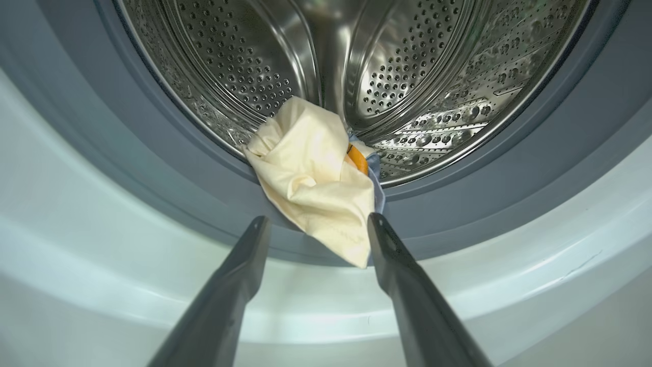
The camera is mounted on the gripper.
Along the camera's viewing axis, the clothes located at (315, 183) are 17.0 centimetres out.
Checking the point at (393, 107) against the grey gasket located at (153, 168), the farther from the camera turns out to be the point at (393, 107).
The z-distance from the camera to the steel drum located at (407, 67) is 44.5 centimetres.
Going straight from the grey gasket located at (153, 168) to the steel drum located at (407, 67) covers 44.4 centimetres.
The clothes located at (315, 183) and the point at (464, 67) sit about 39.0 centimetres from each other.
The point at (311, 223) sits 15.4 centimetres from the camera.
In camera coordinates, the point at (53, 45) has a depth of 8.2 centimetres.
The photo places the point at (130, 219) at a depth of 10.9 centimetres.
